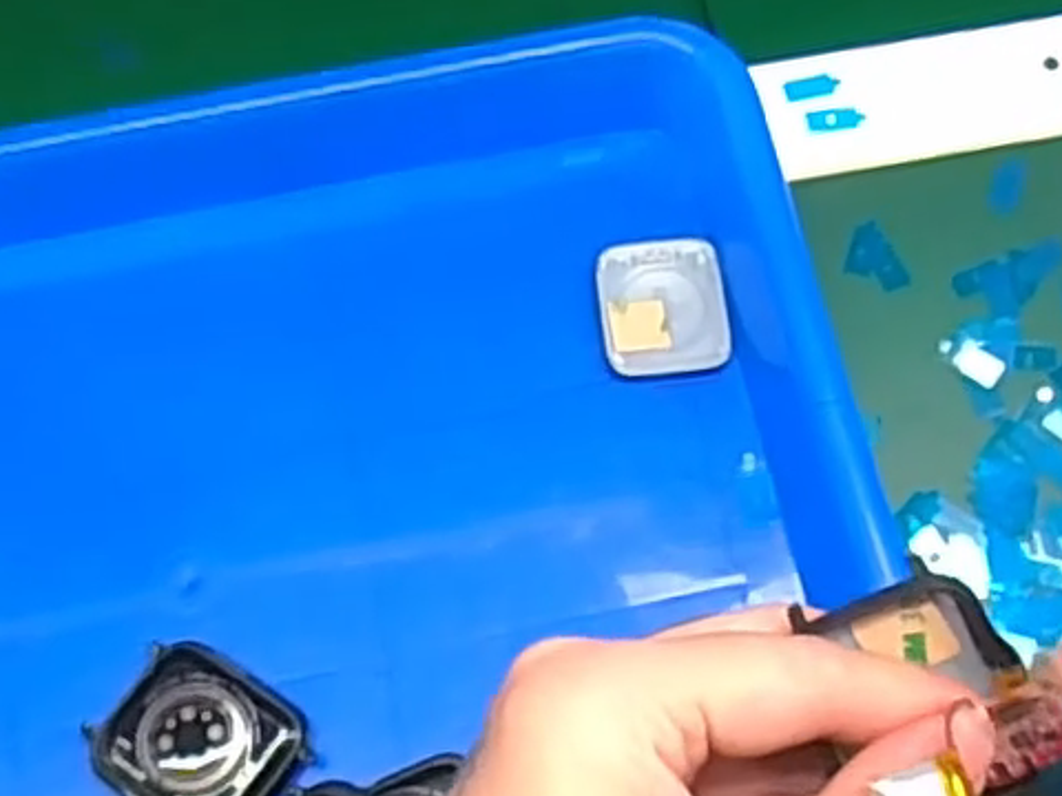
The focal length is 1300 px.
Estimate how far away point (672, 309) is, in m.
0.341
